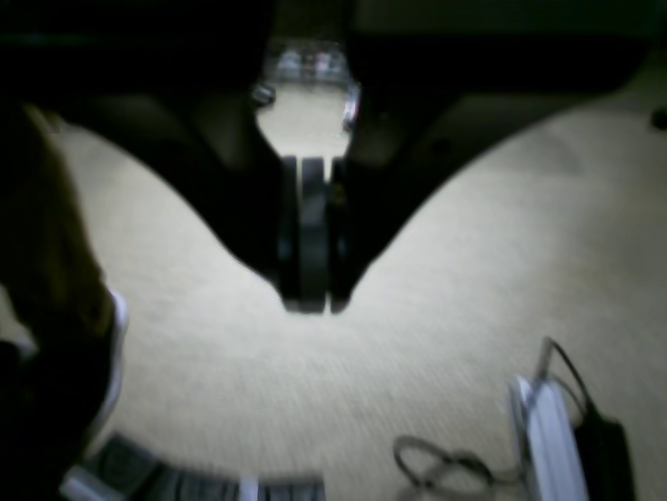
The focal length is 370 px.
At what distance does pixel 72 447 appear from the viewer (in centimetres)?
53.4

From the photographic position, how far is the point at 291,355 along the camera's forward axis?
2.238 ft

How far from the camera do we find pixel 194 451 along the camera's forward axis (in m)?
0.559

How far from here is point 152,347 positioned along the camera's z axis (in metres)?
0.675

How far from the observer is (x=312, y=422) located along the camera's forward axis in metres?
0.604

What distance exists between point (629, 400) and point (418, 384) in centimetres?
34.8

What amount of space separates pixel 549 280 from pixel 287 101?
1.033 metres

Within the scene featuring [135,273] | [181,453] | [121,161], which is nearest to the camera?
[181,453]

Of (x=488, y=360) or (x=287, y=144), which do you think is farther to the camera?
(x=287, y=144)

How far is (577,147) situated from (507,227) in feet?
1.688

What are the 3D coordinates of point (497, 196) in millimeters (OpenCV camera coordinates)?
(446, -147, 1063)

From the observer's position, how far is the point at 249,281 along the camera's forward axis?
0.800m

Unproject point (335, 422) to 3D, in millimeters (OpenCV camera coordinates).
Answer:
(4, 277, 607)

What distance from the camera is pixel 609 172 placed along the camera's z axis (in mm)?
1164

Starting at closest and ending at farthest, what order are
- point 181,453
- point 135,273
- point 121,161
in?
1. point 181,453
2. point 135,273
3. point 121,161

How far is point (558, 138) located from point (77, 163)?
1531 millimetres

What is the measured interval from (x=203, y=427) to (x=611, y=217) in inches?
42.20

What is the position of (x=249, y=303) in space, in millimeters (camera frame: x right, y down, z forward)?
(-174, 110, 758)

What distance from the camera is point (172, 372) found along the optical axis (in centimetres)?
64.2

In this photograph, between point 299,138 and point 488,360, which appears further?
point 299,138

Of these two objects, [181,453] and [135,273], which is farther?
[135,273]

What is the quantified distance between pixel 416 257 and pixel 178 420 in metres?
0.591

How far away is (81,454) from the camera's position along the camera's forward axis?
53.4 centimetres
